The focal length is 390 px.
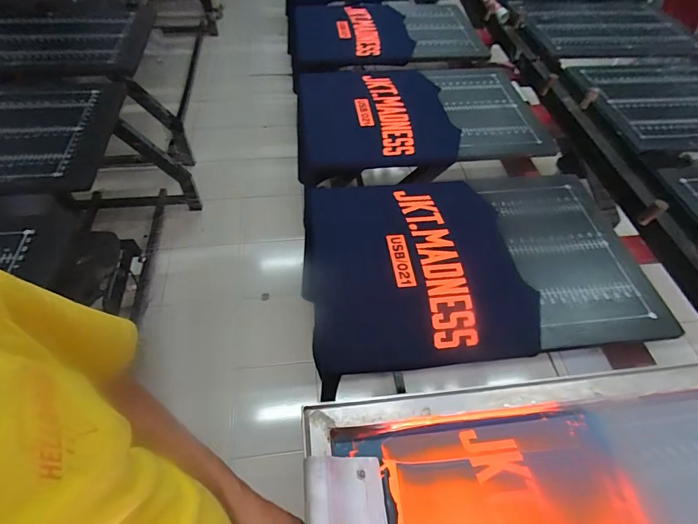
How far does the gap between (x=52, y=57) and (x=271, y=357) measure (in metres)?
1.102

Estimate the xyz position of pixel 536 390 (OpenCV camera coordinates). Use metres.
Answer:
(0.266, 0.182, 0.547)

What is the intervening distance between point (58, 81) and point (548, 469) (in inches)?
51.27

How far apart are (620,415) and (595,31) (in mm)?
1249

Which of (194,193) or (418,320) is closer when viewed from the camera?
(418,320)

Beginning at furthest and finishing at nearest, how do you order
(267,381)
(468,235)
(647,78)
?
(267,381) > (647,78) > (468,235)

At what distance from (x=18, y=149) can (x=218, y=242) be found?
3.078 feet

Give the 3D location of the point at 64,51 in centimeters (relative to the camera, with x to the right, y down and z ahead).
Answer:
(-77.2, -57.3, 104.7)

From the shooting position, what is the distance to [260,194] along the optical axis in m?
1.881

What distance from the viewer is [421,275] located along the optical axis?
2.258ft

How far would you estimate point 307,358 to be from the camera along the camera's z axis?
56.37 inches

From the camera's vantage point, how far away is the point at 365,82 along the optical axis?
104.6 cm

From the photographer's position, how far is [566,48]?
1192 millimetres

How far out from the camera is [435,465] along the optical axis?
508mm

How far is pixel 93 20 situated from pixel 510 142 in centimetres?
122.1

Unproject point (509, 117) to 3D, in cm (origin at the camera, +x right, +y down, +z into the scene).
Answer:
(41.6, -37.5, 100.1)

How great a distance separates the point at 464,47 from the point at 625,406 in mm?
1025

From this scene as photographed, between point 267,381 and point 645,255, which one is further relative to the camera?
point 267,381

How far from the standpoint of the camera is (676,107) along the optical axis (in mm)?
1014

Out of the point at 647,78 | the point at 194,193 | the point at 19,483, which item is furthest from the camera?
the point at 194,193

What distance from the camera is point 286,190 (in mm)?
1875

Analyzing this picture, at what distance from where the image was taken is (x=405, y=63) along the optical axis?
3.860ft
